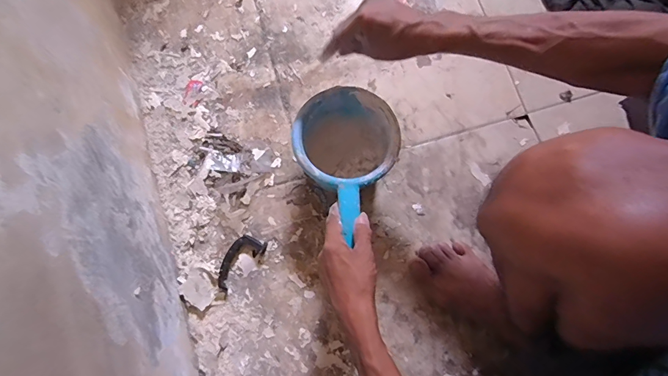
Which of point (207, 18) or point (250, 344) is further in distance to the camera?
point (207, 18)

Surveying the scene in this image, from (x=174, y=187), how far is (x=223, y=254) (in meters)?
0.14

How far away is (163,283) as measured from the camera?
51.7 centimetres

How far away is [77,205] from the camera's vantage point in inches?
15.06

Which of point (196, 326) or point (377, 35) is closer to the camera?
point (377, 35)

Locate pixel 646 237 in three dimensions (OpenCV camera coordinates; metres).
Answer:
(0.134, 0.021, 0.160)

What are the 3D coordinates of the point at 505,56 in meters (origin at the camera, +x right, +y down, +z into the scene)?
(0.181, -0.139, 0.397)

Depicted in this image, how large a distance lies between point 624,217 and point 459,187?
1.508 ft

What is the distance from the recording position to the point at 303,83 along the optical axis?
2.144 feet

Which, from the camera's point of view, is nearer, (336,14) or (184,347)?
(184,347)

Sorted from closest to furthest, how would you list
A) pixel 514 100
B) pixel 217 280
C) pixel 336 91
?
pixel 336 91 → pixel 217 280 → pixel 514 100

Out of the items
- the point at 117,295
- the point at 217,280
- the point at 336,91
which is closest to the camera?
the point at 117,295

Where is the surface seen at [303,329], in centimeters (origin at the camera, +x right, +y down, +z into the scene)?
(-4.7, 21.5, 56.7)

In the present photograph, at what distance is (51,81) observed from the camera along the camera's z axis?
40.0 cm

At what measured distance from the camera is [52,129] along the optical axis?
0.38 metres

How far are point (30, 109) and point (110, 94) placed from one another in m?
0.21

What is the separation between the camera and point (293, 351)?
0.56 metres

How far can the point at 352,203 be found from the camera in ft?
1.58

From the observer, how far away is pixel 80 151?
1.357 ft

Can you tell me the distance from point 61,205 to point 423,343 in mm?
499

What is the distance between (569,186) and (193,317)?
1.771ft

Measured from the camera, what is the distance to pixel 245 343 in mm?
563

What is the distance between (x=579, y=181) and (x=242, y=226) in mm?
497
